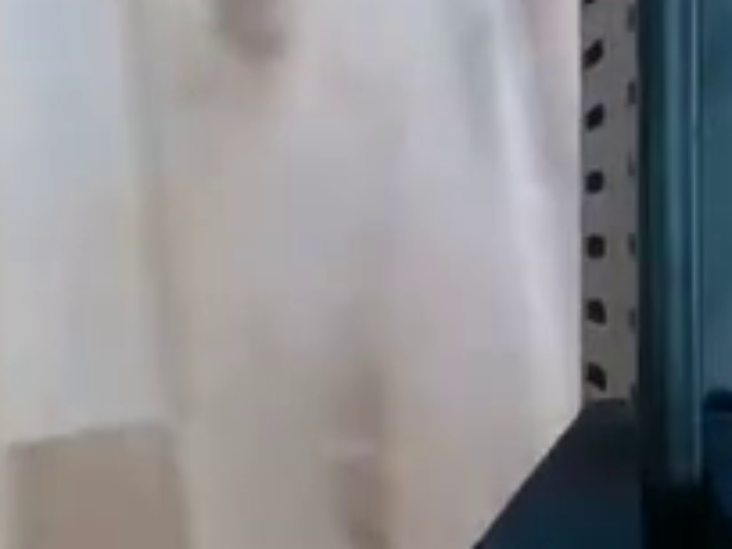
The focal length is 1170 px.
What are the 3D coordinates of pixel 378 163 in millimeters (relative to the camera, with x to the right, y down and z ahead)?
(4, -27, 283)

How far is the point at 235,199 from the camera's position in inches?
11.32

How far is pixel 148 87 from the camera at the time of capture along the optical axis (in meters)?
0.297

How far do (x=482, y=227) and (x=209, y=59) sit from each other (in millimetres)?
81

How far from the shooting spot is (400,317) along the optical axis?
0.904 feet

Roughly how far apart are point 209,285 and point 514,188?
2.99 inches

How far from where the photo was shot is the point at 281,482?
273mm

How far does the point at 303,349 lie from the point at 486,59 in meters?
0.083

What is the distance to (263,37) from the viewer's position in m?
0.295

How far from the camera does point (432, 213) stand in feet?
0.915

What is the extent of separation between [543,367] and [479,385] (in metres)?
0.016

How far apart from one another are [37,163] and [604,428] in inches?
8.95

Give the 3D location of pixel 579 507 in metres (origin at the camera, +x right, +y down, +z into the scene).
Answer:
(0.015, 0.016, 0.080)

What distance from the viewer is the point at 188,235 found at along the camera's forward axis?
11.32 inches

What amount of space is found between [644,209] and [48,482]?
0.217 metres

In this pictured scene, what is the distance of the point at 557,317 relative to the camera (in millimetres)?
269

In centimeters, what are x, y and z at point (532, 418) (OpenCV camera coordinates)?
(3.9, 3.3, 26.6)

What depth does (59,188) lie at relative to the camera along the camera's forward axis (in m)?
0.295
